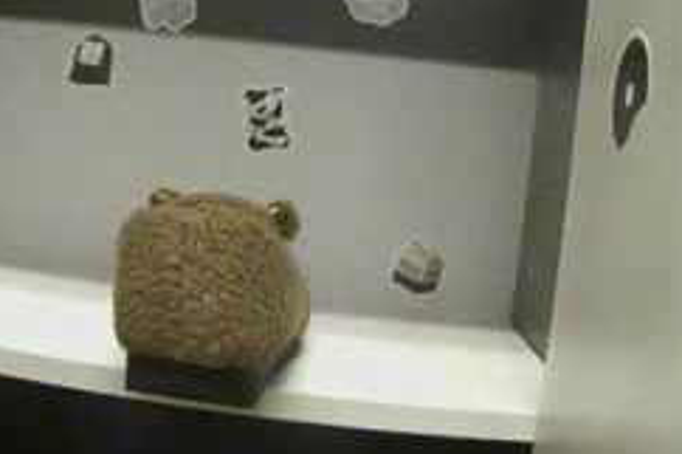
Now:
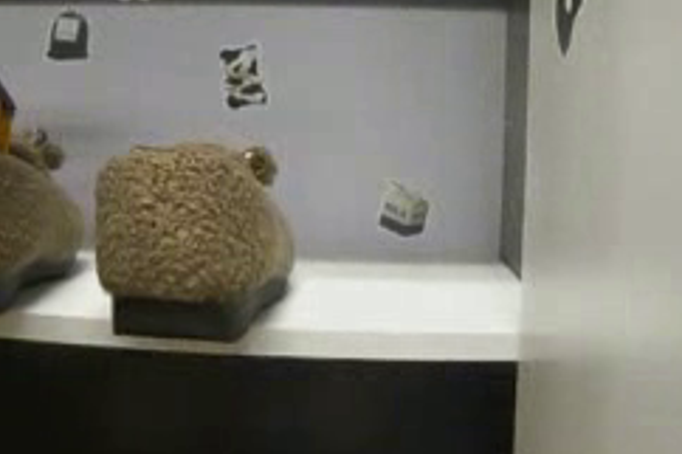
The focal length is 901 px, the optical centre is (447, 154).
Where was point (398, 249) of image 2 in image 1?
[411, 308]
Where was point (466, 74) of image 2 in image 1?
[492, 134]
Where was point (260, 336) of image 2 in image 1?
[273, 400]
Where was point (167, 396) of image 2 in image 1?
[170, 446]
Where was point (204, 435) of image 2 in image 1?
out of view
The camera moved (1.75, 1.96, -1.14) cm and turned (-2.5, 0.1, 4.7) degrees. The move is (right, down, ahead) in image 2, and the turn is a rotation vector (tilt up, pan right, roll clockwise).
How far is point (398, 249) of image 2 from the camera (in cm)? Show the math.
In image 1: (411, 308)
Lens distortion: too large to triangulate
Estimated depth ≈ 72.5 cm
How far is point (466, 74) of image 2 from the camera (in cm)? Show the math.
In image 1: (492, 134)
Lens distortion: too large to triangulate
Estimated depth ≈ 72.4 cm
